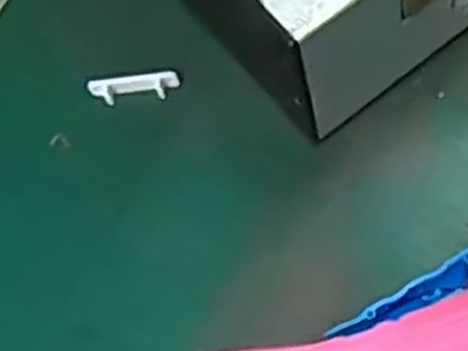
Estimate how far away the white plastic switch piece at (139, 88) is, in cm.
36.7
